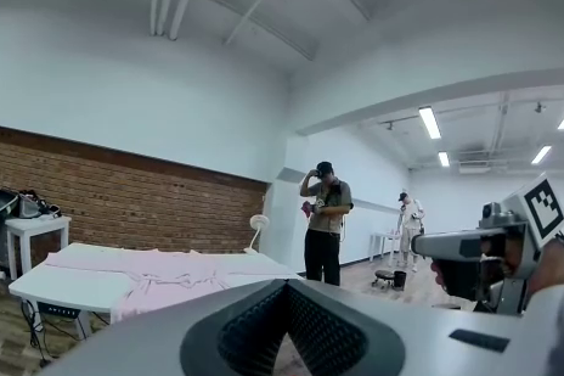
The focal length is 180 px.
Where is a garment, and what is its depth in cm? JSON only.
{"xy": [322, 246], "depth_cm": 192.4}
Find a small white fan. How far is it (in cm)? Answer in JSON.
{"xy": [260, 222], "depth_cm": 136.8}
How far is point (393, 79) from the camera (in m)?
1.352
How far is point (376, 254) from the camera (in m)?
4.598
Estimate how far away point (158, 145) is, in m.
1.560
